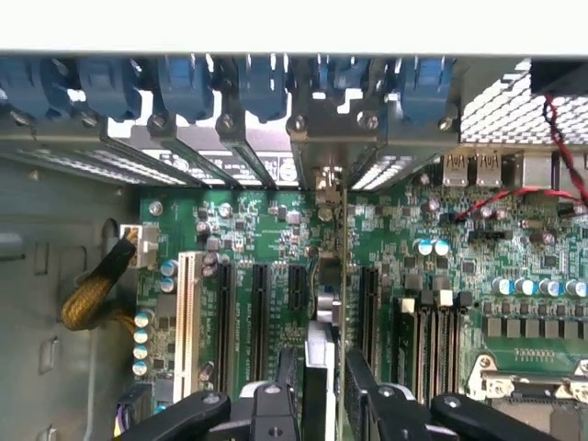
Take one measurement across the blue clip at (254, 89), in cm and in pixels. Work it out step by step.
True size ≈ 1.2 cm
Edges: (238, 91), (285, 86)
Size in pixels = √((285 - 238)² + (91 - 86)²) = 47 px
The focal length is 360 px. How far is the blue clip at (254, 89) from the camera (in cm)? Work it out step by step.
Depth = focal length × true size / size in pixels = 360 × 1.2 / 47 = 9.2 cm
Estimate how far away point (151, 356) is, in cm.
21.1
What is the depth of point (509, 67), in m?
0.095
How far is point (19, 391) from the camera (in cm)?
13.9
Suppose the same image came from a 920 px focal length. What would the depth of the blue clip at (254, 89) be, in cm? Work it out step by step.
Depth = focal length × true size / size in pixels = 920 × 1.2 / 47 = 23.5 cm
